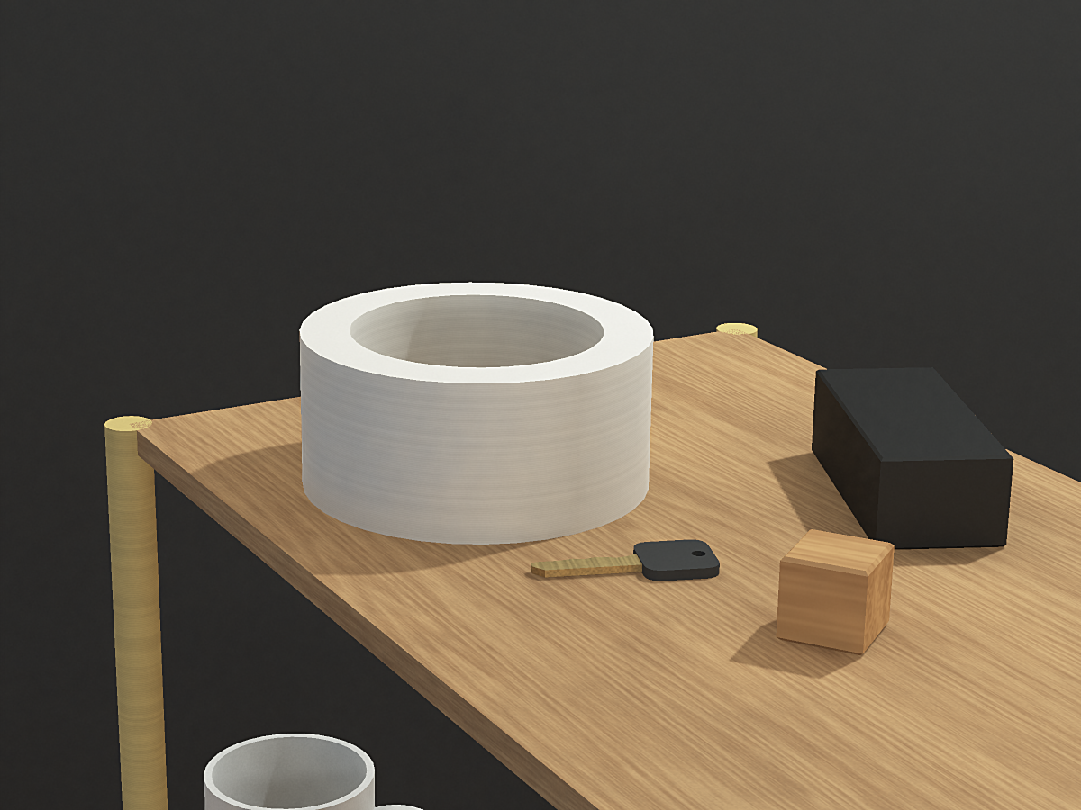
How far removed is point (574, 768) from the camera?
52.5cm

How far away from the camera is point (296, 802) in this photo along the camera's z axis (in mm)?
939

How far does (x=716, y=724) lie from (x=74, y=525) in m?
0.786

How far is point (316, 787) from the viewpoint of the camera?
0.936 m

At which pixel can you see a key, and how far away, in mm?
(645, 561), 636 mm

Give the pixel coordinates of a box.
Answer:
(911, 458)

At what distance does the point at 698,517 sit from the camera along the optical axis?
2.221 ft

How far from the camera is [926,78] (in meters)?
1.205

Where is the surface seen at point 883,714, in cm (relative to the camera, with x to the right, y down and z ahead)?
(8.2, 7.4, 55.4)

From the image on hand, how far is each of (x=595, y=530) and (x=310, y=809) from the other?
259mm

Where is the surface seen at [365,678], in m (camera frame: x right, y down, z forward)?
(-0.099, 0.155, 1.307)

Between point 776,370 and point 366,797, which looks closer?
point 776,370

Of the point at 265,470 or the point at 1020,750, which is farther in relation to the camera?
the point at 265,470

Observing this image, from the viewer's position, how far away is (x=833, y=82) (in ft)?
3.952

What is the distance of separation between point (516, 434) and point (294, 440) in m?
0.116

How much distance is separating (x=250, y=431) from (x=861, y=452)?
201 mm

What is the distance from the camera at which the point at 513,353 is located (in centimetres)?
72.9

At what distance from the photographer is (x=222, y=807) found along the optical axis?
0.879 m
